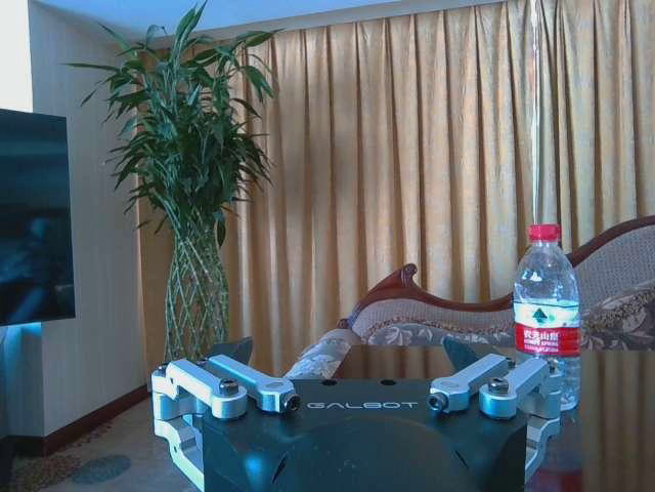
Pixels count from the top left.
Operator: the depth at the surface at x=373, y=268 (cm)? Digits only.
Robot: 245
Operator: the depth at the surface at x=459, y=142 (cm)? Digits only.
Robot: 232
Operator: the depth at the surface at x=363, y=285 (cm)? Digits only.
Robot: 246
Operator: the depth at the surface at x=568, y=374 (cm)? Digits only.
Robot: 43
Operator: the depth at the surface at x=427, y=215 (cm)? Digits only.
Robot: 236
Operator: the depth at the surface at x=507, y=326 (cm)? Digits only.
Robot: 163
